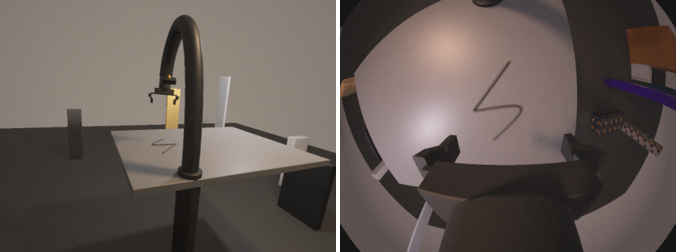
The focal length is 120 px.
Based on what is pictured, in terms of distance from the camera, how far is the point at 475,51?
0.260 metres

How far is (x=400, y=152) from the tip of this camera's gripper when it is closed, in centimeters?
56.6

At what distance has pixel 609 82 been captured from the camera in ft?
3.463

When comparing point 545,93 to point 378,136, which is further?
point 378,136

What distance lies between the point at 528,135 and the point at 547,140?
2.75 inches

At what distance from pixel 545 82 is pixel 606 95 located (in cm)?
156.6

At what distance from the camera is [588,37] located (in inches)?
36.46

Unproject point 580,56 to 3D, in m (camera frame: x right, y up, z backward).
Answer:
(0.821, 0.784, -1.036)

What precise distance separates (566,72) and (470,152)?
385mm

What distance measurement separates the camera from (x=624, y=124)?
3.980 feet

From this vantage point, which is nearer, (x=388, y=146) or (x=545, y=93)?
(x=545, y=93)

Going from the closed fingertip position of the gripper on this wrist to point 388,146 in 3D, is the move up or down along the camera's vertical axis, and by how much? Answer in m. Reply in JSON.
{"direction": "down", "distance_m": 0.082}

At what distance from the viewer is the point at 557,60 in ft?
0.899

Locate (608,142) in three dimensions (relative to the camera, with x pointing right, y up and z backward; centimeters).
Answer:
(169.7, -27.3, -154.0)

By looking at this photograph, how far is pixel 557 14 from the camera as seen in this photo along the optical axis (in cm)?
21.5

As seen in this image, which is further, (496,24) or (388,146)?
(388,146)

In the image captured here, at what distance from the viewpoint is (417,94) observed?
29.3 cm

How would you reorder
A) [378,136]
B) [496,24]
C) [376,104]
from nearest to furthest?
1. [496,24]
2. [376,104]
3. [378,136]

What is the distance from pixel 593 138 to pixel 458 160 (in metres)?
1.807

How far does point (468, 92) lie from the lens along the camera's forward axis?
304 mm

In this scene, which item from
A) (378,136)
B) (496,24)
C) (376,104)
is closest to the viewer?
(496,24)

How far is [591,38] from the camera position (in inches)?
36.59

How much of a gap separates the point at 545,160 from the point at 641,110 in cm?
272.9

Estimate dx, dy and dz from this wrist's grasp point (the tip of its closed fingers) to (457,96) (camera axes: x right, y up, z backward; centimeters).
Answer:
(-14.1, 10.0, -19.2)

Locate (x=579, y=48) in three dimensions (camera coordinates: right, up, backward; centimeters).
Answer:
(80.2, 87.6, -99.4)

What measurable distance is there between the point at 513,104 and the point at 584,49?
4.496 feet

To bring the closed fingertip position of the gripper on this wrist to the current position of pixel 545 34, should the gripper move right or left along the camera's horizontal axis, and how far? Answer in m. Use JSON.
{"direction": "right", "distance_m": 0.098}
